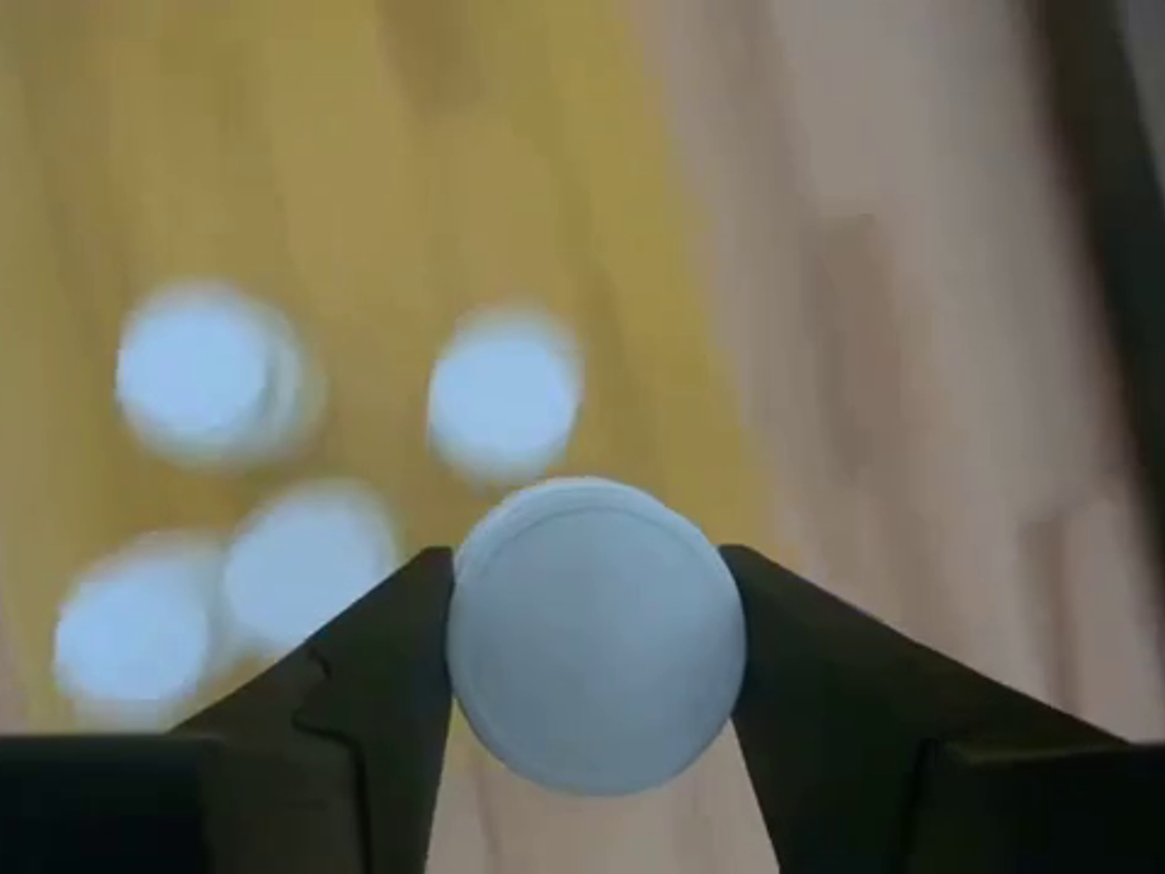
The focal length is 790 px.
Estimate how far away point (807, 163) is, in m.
0.270
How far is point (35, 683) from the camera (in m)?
0.248
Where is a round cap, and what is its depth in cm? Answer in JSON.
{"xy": [595, 617], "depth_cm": 9.0}
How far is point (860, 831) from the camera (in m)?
0.068
